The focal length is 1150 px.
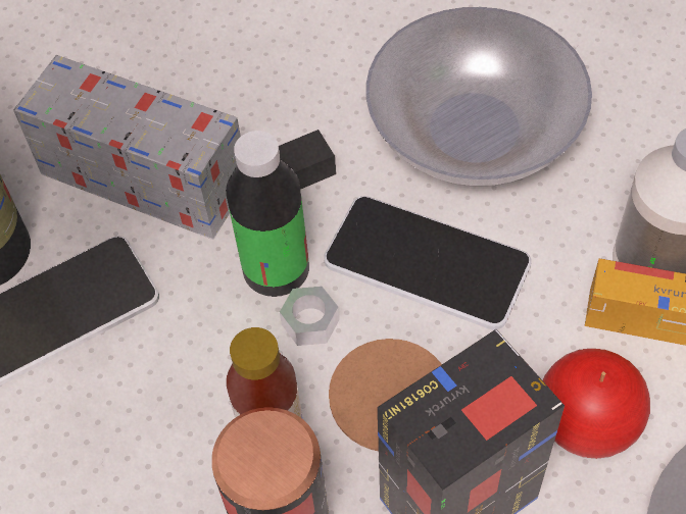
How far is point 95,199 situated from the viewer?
0.95m

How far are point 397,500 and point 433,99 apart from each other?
14.80 inches

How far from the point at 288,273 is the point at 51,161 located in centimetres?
22.6

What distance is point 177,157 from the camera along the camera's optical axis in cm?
86.3

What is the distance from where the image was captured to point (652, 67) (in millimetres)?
1004

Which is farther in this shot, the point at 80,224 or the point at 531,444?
the point at 80,224

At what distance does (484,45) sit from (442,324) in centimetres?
26.4

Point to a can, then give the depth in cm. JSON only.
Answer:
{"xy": [270, 465], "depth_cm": 69.0}

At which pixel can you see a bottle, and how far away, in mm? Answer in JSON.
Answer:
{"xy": [676, 205], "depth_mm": 793}

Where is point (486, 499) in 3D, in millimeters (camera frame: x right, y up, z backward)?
(89, -151, -718)

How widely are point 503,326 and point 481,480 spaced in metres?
0.21

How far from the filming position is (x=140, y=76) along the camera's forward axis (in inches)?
40.20

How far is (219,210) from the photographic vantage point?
0.92 metres

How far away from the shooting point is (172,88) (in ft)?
3.32

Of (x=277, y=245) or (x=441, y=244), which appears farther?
(x=441, y=244)

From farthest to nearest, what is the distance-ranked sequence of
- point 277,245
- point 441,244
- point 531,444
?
1. point 441,244
2. point 277,245
3. point 531,444

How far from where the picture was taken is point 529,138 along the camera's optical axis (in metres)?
0.96

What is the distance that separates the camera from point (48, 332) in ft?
2.87

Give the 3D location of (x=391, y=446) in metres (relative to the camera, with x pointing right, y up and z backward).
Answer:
(0.029, -0.114, -0.695)

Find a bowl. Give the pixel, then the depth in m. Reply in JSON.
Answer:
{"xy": [478, 95], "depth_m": 0.990}
